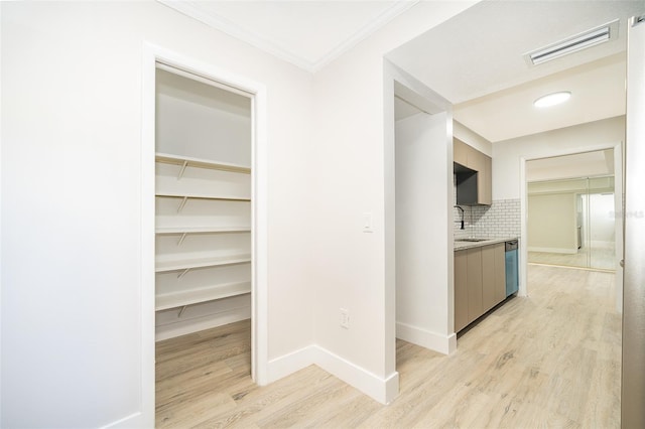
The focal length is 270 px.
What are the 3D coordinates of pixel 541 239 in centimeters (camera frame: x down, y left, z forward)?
(77, -685, 843)

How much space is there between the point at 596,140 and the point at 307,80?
4.04 metres

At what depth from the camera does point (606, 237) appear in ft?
20.1

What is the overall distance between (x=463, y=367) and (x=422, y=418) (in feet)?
2.56

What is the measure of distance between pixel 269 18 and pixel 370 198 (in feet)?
4.46

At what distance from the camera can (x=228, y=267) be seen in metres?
3.16

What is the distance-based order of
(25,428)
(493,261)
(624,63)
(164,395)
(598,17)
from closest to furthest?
(25,428)
(598,17)
(164,395)
(624,63)
(493,261)

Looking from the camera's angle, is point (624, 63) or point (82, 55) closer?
point (82, 55)

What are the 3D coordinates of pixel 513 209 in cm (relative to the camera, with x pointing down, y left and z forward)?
(-7, -300, 423)

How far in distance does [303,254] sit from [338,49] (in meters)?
1.61

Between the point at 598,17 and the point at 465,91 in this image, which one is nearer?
the point at 598,17

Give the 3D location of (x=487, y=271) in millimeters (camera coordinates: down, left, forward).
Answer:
(678, -1963, 3213)

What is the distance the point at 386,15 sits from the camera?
172 centimetres

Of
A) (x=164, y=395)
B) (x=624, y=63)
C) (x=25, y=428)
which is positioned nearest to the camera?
(x=25, y=428)

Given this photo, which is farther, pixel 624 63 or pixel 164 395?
pixel 624 63

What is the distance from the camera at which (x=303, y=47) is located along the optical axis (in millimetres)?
2055

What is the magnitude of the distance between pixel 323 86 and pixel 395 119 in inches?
38.0

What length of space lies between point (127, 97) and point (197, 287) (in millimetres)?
2076

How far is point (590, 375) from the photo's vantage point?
2049mm

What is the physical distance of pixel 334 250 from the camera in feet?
6.94

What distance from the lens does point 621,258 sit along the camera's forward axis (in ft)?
10.7

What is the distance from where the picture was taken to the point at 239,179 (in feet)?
10.6

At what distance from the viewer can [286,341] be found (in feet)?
6.86
